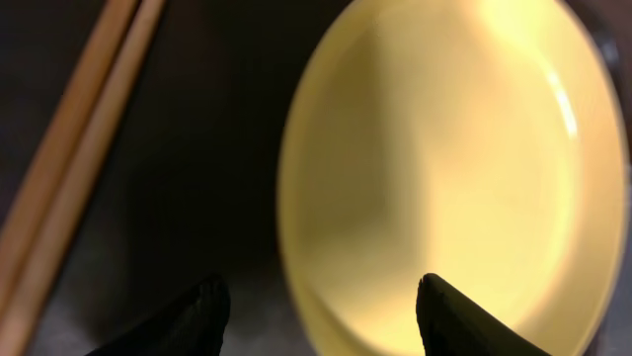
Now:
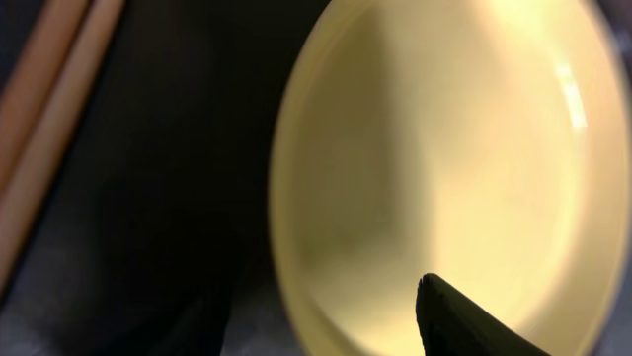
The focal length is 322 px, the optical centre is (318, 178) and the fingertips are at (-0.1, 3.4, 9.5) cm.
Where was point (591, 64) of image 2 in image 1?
[577, 73]
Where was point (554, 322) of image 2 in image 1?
[553, 323]
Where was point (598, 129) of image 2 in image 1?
[589, 134]
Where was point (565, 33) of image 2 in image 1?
[552, 44]
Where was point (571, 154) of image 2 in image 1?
[565, 158]
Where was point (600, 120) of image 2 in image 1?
[591, 126]
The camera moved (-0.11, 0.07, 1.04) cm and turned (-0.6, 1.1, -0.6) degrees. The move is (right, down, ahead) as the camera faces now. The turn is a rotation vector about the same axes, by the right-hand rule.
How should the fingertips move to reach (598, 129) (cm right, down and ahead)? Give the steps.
Match in image 1: (589, 134)
Lens distortion: small
With the camera's turn undone = (589, 134) rotated by (0.6, -1.1, 0.6) degrees = (579, 134)
Disparity in x = 579 - 598 = -19 px
Pixels from centre = 579 - 318 = 261 px
Depth = (focal length × move right - pixels from centre × move ahead) / disparity = (322 × (-0.11) - 261 × 1.04) / (-19) = (-35.42 - 271.44) / (-19) = -306.86 / (-19) = 16.2 cm
Right of the camera ≈ 14.3 cm
Down from the camera ≈ -2.5 cm
Offset = (right, down, depth) - fingertips = (14.3, -2.5, 16.2) - (-0.1, 3.4, 9.5) = (14.4, -5.9, 6.7) cm
Between the fingers? no
